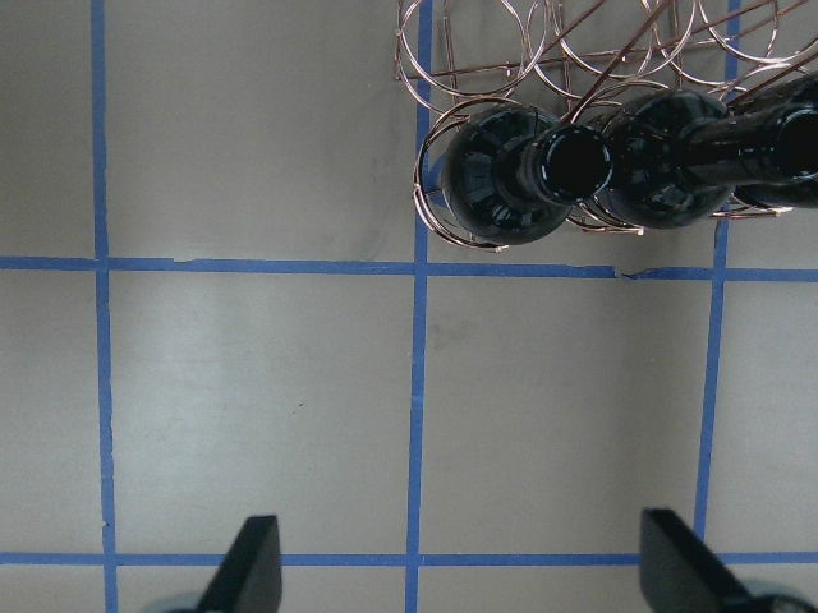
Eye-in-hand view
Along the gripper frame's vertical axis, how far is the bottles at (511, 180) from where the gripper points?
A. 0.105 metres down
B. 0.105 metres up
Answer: B
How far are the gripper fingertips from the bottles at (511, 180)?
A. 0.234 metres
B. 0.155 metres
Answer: B
